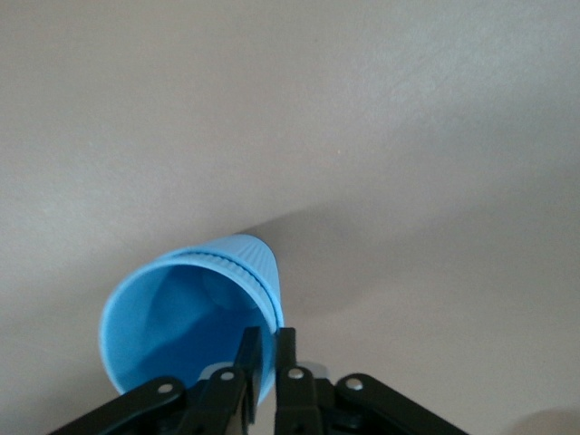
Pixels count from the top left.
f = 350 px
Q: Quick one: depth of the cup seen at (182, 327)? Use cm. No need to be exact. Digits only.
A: 21
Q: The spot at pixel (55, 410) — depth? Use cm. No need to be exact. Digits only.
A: 30
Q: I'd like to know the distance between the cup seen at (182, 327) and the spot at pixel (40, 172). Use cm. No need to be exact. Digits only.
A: 17
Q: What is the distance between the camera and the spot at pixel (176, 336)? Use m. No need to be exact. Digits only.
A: 0.20
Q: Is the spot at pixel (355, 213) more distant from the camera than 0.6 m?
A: No.
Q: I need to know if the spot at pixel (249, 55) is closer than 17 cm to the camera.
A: No.
